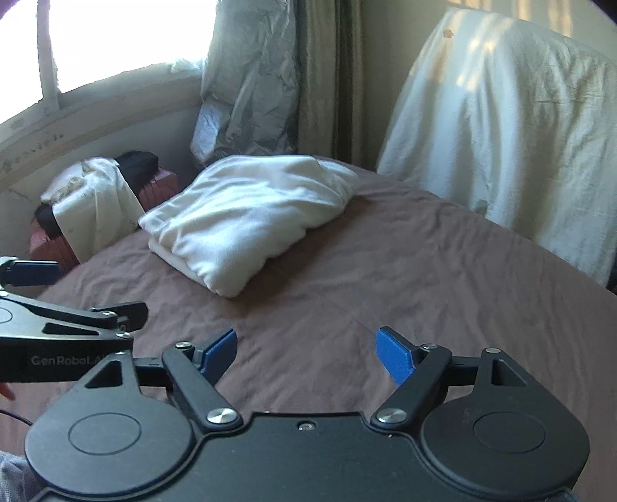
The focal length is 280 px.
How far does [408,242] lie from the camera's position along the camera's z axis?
19.21 inches

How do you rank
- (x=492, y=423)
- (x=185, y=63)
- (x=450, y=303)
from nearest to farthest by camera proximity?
(x=492, y=423), (x=450, y=303), (x=185, y=63)

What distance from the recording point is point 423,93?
2.318 feet

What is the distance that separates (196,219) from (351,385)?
1.050 feet

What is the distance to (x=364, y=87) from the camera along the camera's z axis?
38.89 inches

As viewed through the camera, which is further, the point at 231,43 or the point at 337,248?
the point at 231,43

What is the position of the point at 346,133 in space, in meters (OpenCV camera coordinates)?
(0.148, -0.583, 1.087)

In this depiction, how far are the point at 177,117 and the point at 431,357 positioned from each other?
96.5cm

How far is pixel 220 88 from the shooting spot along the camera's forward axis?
792mm

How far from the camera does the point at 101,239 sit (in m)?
0.485

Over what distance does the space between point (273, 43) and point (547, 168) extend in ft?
3.062

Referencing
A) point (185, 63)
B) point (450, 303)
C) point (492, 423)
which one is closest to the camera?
point (492, 423)

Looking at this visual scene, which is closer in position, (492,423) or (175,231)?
(492,423)

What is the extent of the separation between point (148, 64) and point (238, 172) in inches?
22.92

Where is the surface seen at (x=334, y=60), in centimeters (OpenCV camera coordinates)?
(9.0, -80.1, 86.7)

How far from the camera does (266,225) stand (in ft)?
1.352

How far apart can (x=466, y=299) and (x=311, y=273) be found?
0.238 metres

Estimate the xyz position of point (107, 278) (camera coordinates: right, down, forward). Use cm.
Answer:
(-34.6, 0.7, 40.8)

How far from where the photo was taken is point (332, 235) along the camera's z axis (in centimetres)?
49.9

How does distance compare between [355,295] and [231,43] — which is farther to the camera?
[231,43]

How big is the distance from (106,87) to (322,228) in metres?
0.738

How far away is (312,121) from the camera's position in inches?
38.93

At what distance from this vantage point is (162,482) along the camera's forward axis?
0.122 feet
